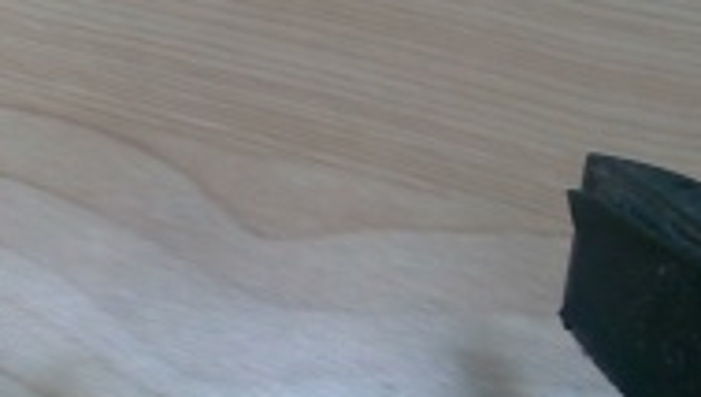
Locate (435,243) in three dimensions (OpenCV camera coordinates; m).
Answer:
(0.013, 0.007, 0.133)

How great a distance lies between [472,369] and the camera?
12.4 cm

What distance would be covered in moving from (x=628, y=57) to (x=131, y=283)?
0.325 ft

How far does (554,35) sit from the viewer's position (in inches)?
6.23

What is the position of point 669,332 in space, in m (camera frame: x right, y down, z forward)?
(0.030, 0.012, 0.083)

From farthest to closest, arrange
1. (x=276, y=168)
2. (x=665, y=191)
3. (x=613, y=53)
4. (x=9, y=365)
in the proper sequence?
(x=613, y=53) > (x=276, y=168) > (x=9, y=365) > (x=665, y=191)

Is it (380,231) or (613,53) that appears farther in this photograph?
(613,53)

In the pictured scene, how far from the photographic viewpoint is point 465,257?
0.436 ft

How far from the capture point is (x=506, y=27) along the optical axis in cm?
15.8

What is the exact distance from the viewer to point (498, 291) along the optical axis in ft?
0.43

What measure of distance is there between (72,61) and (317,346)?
0.228 ft

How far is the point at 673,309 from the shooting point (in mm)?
82

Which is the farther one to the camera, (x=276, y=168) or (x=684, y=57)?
(x=684, y=57)

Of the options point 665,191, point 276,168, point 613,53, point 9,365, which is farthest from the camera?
point 613,53

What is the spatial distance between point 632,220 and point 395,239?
0.168ft

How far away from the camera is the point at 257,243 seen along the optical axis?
12.9 cm

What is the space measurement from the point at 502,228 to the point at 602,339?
44mm

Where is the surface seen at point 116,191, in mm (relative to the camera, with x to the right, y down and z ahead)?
(-39, -1, 131)

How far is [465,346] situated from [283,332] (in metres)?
0.03

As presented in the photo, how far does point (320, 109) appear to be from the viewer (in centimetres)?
14.4

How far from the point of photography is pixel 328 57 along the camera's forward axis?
150 mm

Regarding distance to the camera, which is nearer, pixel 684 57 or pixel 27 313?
pixel 27 313
